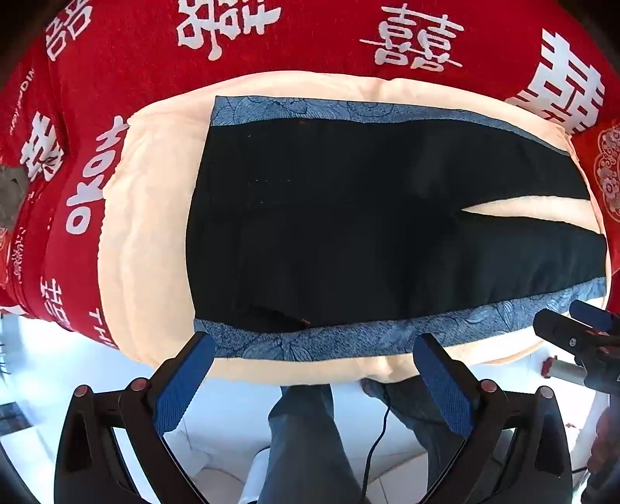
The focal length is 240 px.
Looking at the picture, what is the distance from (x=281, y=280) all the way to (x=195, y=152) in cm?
24.3

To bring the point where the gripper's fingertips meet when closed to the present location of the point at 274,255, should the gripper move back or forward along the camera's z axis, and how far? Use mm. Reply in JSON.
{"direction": "forward", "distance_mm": 120}

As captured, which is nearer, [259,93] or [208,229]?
[208,229]

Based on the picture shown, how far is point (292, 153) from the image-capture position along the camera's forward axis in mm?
284

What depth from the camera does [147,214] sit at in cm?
28.5

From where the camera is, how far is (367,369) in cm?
28.7

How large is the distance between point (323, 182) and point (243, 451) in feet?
3.069

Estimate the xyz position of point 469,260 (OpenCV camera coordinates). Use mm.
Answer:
(189, -3, 243)

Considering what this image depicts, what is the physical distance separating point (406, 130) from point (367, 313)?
0.889 feet

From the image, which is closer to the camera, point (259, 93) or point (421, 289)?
point (421, 289)

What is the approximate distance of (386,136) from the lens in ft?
0.979

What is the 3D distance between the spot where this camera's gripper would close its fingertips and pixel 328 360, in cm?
16.6

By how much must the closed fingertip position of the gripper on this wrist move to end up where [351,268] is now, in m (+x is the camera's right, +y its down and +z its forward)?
(0.041, -0.028, 0.120)

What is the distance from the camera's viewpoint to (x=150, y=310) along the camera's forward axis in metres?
0.270

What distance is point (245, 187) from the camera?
271 mm

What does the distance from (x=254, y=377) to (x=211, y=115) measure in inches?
15.08

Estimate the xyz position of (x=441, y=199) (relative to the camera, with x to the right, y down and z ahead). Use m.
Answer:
(0.166, -0.082, 0.267)

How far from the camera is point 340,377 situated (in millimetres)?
288

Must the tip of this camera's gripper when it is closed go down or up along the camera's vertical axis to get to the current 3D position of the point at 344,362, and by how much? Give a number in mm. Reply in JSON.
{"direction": "down", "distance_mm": 89}

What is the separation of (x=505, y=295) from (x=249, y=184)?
364mm

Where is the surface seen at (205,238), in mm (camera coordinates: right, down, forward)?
(-124, -28, 256)

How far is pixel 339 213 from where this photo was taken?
262 mm

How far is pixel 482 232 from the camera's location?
0.807ft

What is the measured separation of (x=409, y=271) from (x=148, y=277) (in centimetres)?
33.4

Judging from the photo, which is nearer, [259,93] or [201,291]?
[201,291]
